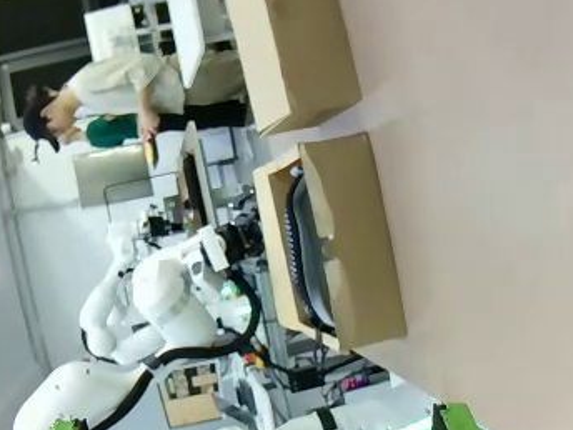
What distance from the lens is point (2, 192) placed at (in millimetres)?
5331

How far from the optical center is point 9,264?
5.046m

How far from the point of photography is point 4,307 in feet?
15.098

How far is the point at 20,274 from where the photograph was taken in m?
5.308

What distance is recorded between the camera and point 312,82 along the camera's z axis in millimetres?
674

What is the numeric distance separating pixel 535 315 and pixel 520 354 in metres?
0.046

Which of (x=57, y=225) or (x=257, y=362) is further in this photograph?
(x=57, y=225)

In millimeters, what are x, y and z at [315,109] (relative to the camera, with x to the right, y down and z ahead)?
(34, -121, 687)

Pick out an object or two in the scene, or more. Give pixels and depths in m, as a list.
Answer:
- box (348, 262): 0.673 m

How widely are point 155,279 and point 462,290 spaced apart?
2.192 feet

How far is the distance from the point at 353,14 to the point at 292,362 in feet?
7.069

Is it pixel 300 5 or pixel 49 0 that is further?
pixel 49 0

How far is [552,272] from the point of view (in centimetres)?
40.3

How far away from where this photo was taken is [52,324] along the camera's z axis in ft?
17.866

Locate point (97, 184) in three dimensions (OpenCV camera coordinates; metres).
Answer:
(-1.806, -0.315, 5.625)

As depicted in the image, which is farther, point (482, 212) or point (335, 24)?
point (335, 24)

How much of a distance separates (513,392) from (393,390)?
55.9 centimetres

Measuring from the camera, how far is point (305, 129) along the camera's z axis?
3.020 ft
